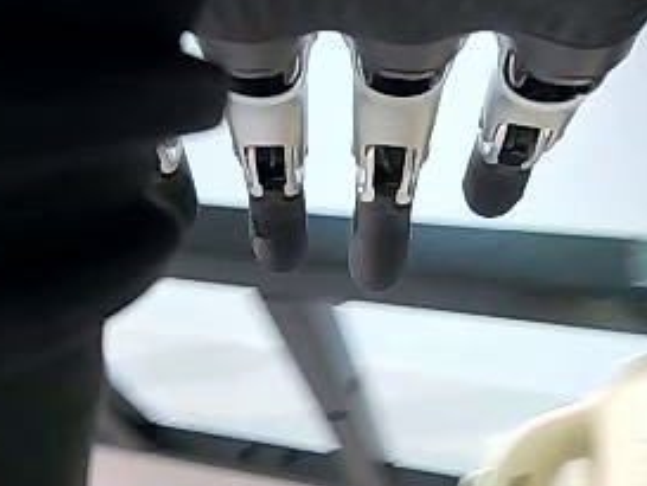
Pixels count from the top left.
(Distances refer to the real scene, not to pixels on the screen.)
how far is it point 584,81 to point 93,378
about 8.2 cm
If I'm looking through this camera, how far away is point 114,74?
about 5.3 cm
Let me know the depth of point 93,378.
about 6.4 cm
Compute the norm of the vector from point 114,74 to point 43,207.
about 1.1 cm
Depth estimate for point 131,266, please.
about 6.1 cm
